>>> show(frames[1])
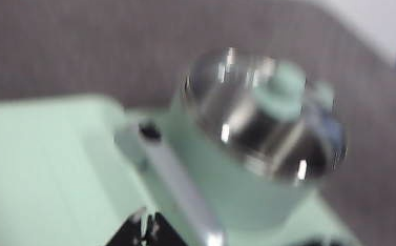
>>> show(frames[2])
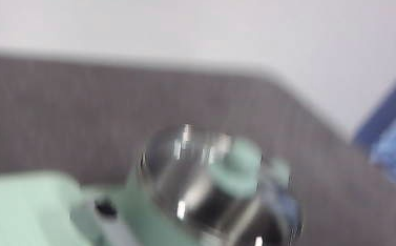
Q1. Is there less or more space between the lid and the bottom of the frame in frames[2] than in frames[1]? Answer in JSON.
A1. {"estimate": "less"}

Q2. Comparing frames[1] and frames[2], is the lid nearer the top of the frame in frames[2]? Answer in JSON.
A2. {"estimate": "no"}

